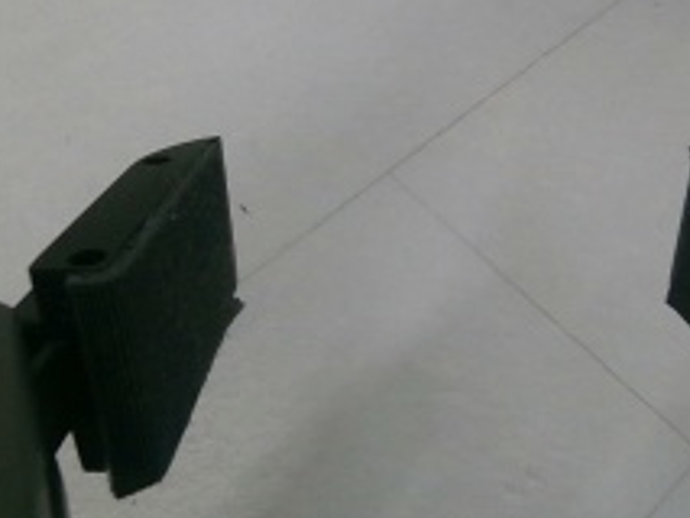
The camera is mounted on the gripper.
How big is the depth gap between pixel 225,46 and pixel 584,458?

63 millimeters

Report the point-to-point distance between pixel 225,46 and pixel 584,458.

140 millimeters

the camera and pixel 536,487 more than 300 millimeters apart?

nope

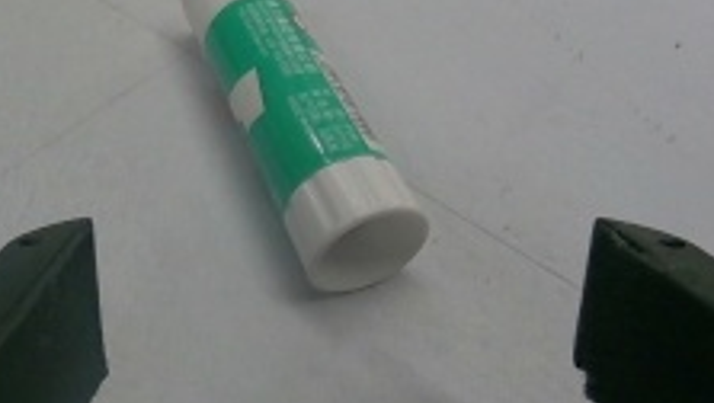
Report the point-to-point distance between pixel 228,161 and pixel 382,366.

63 millimeters

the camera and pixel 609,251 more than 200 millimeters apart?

nope

